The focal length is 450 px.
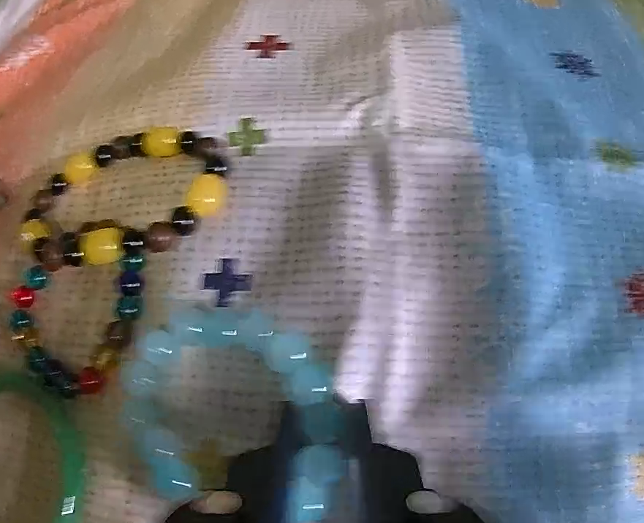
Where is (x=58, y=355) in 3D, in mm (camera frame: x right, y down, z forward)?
(-94, 31, 137)

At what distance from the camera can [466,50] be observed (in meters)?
0.174

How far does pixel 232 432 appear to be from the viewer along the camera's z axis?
11.9 cm

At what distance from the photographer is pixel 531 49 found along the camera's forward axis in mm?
175

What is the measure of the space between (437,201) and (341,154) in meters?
0.037

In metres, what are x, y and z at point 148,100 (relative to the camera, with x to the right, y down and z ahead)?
(-0.078, -0.075, 0.185)

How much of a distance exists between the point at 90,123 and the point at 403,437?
0.621 ft

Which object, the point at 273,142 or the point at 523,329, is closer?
the point at 523,329

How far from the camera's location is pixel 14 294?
0.480 ft

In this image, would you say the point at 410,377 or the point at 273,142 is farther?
the point at 273,142

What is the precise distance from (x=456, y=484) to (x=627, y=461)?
0.182 feet

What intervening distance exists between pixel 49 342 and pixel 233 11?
186mm

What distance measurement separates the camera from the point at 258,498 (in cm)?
7.6

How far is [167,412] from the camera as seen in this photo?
4.90 inches

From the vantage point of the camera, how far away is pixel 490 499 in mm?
103

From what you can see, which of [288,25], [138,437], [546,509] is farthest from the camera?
[288,25]

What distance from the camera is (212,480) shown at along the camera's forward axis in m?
0.114

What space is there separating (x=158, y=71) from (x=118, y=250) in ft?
0.347

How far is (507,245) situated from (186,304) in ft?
0.339

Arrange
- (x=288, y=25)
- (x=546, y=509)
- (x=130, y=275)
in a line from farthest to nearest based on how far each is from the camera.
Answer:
1. (x=288, y=25)
2. (x=130, y=275)
3. (x=546, y=509)

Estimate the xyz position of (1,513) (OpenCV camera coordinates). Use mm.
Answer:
(-117, 85, 111)

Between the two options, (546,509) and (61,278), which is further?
(61,278)

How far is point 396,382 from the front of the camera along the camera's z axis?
120 millimetres
